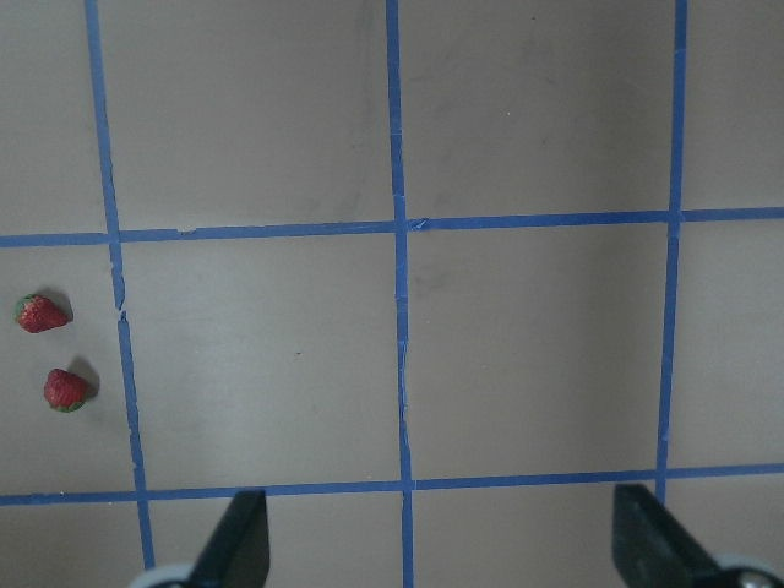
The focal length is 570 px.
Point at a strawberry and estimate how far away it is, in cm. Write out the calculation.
Location: (37, 312)
Edge pixels: (22, 298), (50, 327)
Size in the image = √((50 - 22)² + (327 - 298)²) = 40 px
Actual size ≈ 3.2 cm
Depth = focal length × actual size / size in the image = 570 × 3.2 / 40 = 45.6 cm
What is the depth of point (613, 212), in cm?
48.6
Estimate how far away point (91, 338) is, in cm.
49.6
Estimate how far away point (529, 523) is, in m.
0.54
